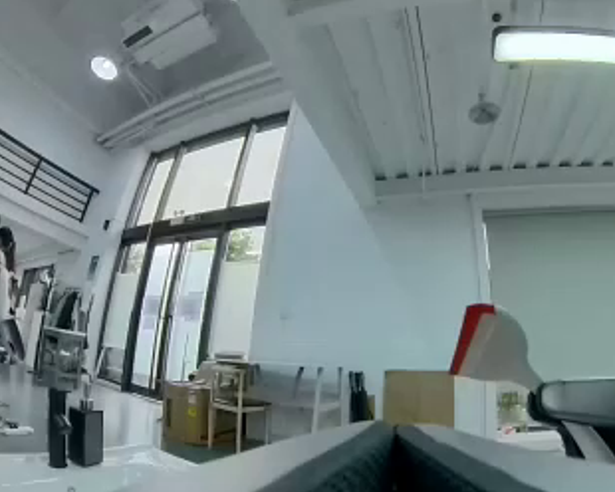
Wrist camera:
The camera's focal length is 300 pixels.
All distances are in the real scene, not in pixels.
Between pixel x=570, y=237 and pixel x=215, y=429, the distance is 3.68 m.
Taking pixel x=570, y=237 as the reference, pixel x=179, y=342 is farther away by 1.80 m.
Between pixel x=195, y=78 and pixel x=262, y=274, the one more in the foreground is pixel x=262, y=274.
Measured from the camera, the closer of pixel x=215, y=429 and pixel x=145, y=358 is pixel x=215, y=429.
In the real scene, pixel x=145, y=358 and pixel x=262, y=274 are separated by 2.44 m, point to point.
